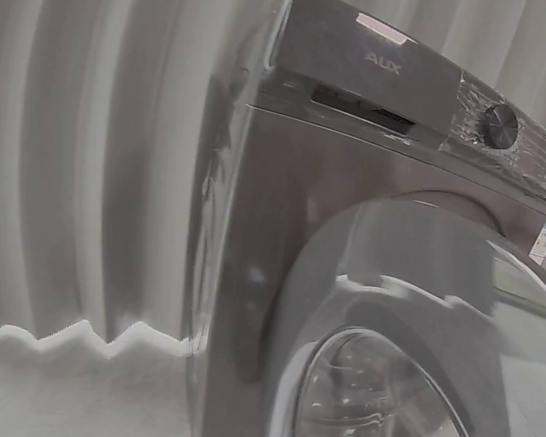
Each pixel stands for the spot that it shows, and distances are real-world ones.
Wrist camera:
**For the log: distance between the point at (116, 422) and the point at (493, 152)? No need to be exact.**
Around 93 centimeters

**What's the camera's distance to the point at (395, 163)? No need to be exact.**
Around 35 centimeters

**Find the distance between the point at (516, 153) and the point at (395, 163). No need to be exact.**
Around 20 centimeters

**How long would a straight line from the point at (534, 112) to the point at (281, 27) be? No need to be exact.**
Around 117 centimeters

**How much distance separates the camera from the point at (281, 27)? No need to be exact.**
Around 28 centimeters

**I need to know which of the point at (534, 112) and the point at (493, 152) is farther from the camera.**
The point at (534, 112)

